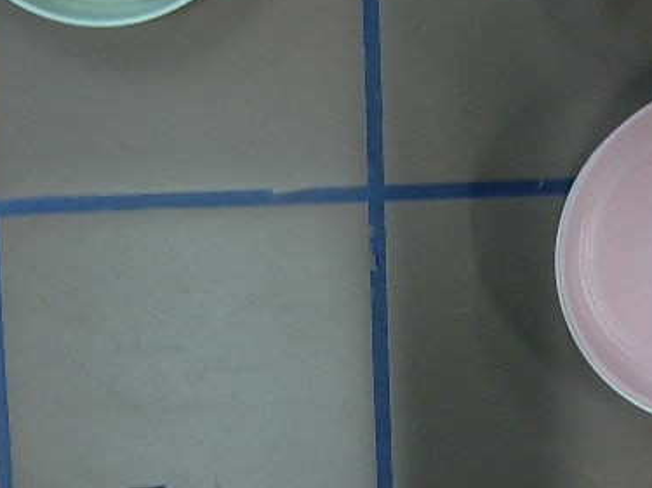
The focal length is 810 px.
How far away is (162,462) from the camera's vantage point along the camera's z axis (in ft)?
1.713

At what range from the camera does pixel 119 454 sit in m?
0.522

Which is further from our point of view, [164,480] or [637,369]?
[164,480]

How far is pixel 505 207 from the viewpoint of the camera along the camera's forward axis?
49.7 centimetres

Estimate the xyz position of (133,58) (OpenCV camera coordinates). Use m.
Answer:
(-0.118, -0.114, 0.495)

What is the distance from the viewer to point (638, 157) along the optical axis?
47.7 cm

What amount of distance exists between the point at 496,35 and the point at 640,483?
29.7 centimetres

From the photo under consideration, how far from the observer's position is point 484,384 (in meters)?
0.510

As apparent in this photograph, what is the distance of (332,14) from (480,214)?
0.502 ft

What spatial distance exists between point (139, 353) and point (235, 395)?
0.215 ft

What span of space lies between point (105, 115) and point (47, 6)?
71 millimetres

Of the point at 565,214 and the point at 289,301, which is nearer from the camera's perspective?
the point at 565,214

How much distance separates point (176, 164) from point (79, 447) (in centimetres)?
19.1

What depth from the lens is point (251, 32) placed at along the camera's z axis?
1.610 feet

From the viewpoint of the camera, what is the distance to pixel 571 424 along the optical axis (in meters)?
0.510

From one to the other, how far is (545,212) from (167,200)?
234 mm

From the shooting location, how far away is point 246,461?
20.48 inches

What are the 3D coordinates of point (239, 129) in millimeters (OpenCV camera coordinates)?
(-54, -71, 497)

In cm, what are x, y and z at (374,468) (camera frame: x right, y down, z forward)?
(3.1, 14.3, 51.8)

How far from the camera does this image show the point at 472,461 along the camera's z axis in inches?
20.29

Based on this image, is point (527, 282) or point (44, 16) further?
point (527, 282)
